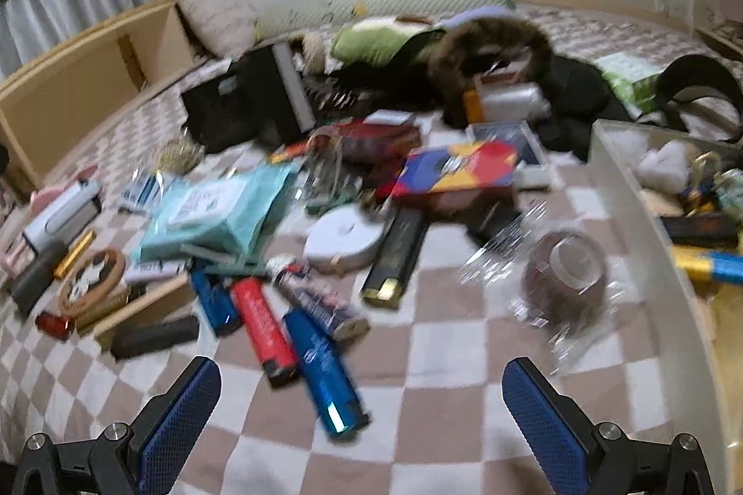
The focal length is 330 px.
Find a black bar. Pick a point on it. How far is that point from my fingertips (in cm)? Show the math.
Where the fingertips would meet: pixel (366, 356), depth ≈ 12.9 cm
Black bar: pixel (398, 255), depth ≈ 20.2 cm
Ahead = object depth − fingertip depth = 20.2 − 12.9 = 7.3 cm
Right of the fingertips ≈ 2.0 cm
Down from the fingertips ≈ -4.2 cm
Distance = √(ahead² + right² + down²) = √(7.3² + 2.0² + (-4.2)²) = 8.7 cm
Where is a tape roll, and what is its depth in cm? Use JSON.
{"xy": [566, 271], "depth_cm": 14.2}
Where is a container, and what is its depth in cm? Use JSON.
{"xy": [647, 238], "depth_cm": 13.8}
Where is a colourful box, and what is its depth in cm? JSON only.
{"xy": [460, 174], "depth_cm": 21.2}
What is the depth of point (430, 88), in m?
0.349
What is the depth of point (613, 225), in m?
0.190
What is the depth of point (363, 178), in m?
0.262
